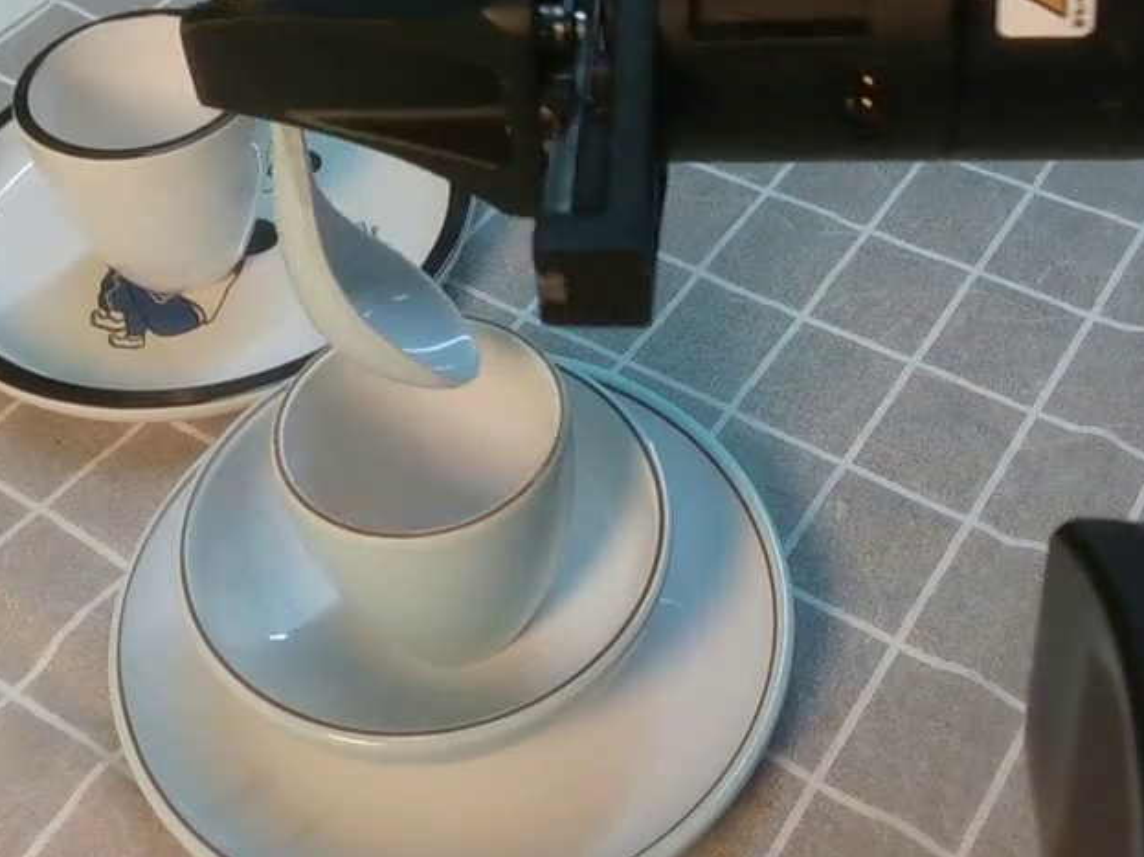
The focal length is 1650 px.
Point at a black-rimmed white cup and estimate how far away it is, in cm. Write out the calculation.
Location: (147, 162)
Opposite edges: (63, 36), (236, 265)
Size in pixels = sqrt((236 - 63)^2 + (265 - 36)^2) = 287 px
Actual size ≈ 9.3 cm
Distance from the camera = focal length * actual size / size in pixels = 1650 * 9.3 / 287 = 53.5 cm
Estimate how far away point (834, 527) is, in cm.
48.4
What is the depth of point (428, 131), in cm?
30.9
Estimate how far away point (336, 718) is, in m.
0.397
